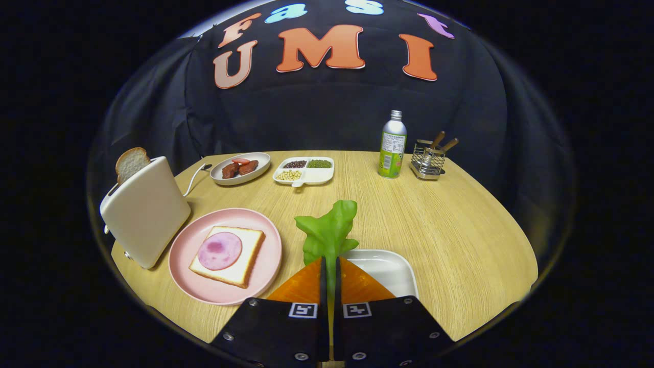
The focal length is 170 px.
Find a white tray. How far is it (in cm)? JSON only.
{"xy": [314, 177], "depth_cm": 45.0}
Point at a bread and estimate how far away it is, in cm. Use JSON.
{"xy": [232, 275], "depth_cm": 16.4}
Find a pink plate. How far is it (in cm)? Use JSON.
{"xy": [212, 292], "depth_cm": 14.1}
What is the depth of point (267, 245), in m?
0.23
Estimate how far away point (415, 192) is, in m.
0.39
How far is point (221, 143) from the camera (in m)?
0.82
